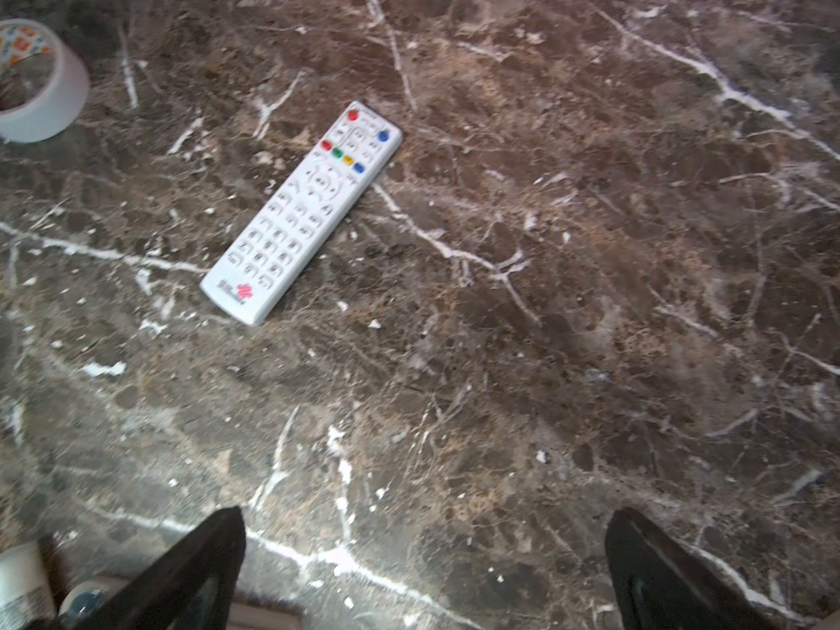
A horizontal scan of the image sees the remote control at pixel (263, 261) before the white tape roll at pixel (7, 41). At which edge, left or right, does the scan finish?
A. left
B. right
A
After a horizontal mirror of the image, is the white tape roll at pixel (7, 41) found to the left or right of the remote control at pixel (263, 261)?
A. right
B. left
A
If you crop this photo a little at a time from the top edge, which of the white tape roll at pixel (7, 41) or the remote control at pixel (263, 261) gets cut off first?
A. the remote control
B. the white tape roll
B
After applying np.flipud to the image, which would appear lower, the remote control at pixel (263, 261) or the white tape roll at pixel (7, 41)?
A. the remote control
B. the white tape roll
B
